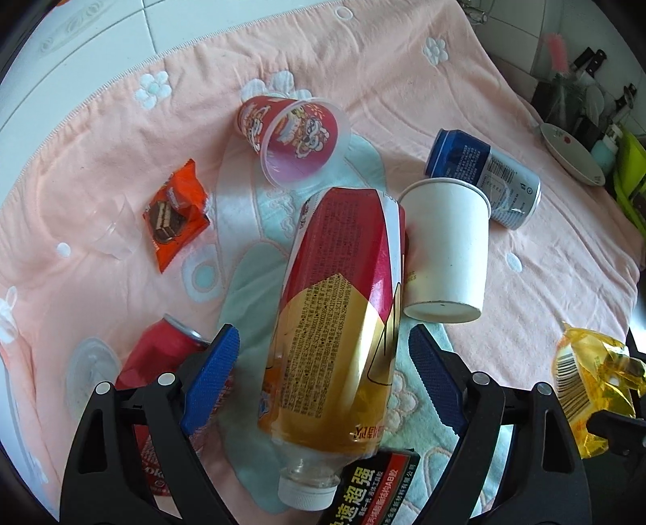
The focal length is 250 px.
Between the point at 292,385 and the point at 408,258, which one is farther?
the point at 408,258

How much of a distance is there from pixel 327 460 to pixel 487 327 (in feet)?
0.488

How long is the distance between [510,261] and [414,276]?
0.130m

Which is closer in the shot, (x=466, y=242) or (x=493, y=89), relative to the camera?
(x=466, y=242)

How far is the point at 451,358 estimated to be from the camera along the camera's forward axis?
0.267 ft

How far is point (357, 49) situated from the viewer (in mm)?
220

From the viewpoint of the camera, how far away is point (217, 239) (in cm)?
20.6

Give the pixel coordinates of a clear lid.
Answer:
[89,376]

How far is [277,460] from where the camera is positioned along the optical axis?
4.68 inches

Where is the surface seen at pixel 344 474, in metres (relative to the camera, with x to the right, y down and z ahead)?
(0.011, 0.121, 0.102)

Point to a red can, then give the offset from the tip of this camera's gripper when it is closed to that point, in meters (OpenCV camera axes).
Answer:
[161, 363], offset (-0.080, 0.016, -0.035)

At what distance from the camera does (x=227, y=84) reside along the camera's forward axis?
194 mm

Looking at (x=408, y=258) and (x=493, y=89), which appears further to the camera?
(x=493, y=89)

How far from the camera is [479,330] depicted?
0.518ft

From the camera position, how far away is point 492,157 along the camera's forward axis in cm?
16.7

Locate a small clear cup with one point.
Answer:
[112,234]

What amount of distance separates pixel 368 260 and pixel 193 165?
21.5 cm

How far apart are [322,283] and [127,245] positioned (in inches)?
9.04

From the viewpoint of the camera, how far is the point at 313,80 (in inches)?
9.38

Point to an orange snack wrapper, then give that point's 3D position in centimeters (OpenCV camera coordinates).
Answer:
(173, 214), at (-13.5, -4.2, 18.9)

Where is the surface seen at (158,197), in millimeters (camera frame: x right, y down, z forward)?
(-160, -61, 195)

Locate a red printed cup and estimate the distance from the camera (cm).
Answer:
[299, 137], 25.1 cm

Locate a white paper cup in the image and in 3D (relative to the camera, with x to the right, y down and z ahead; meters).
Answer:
(449, 249), at (0.072, -0.007, 0.132)
